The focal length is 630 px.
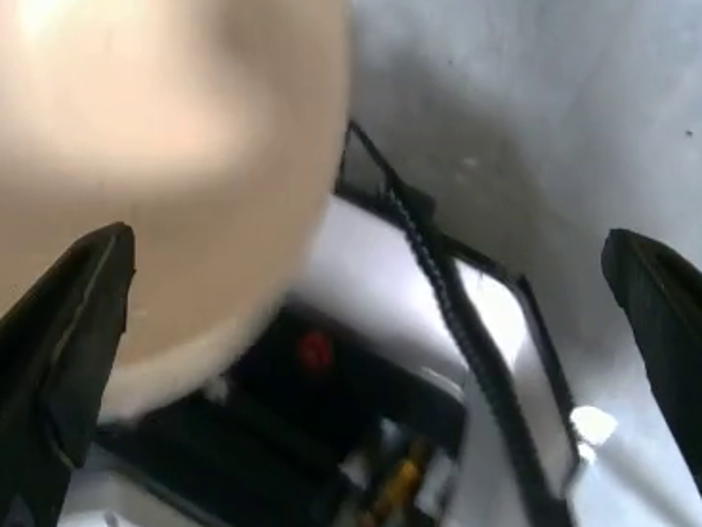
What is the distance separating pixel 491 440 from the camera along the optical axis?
0.473m

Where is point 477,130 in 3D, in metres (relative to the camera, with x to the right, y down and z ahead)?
(0.134, -0.141, 0.671)

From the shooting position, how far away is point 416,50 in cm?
66.9

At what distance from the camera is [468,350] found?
46.1 centimetres

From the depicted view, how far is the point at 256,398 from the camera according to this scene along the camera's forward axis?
0.549 m

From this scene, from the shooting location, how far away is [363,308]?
0.484m

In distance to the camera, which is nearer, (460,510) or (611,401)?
(460,510)

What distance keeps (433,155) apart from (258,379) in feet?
1.029

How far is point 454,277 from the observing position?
1.499 ft

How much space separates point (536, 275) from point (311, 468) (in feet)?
1.044

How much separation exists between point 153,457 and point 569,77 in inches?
20.95

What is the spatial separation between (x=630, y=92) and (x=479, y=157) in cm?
15.6

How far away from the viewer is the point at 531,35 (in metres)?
0.637

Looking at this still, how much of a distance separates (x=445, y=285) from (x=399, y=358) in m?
0.072

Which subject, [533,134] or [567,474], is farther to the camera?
[533,134]

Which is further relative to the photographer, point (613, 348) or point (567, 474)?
point (613, 348)

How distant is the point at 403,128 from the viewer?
690 millimetres

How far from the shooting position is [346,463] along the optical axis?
54.0 cm

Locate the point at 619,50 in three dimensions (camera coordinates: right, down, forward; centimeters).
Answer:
(26.1, -20.8, 62.1)

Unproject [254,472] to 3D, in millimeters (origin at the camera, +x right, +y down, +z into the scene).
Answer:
(-83, 179, 536)

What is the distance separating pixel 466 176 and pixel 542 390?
0.283 meters
